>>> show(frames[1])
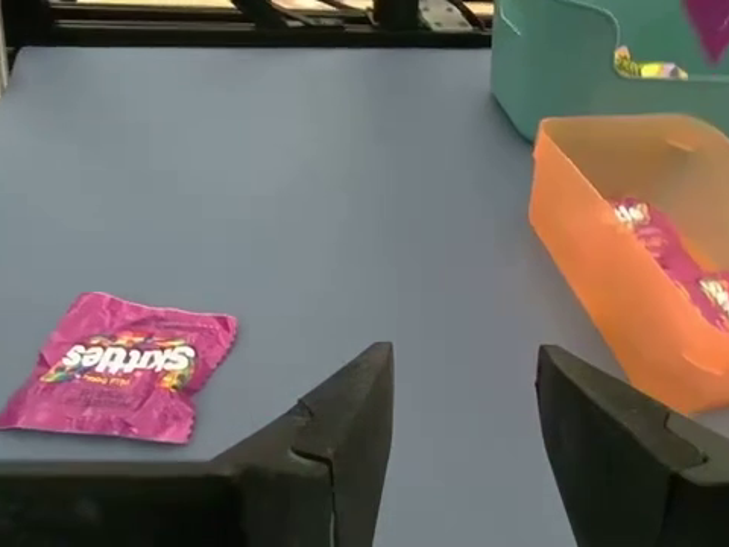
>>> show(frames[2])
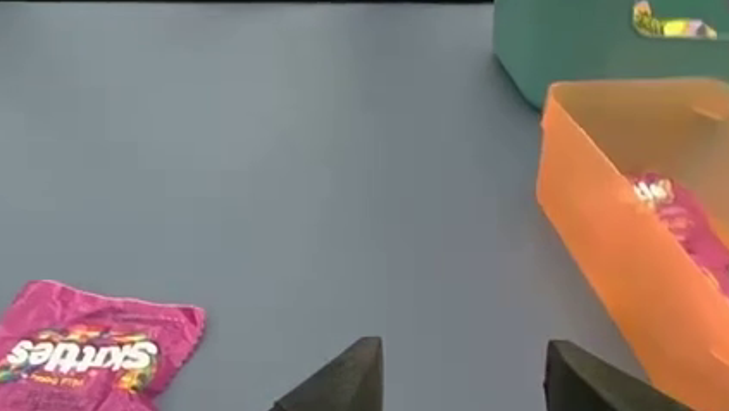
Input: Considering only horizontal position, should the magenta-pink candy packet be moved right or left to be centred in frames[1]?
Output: Right.
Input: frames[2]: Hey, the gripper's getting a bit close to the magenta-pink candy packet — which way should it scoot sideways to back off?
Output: Right.
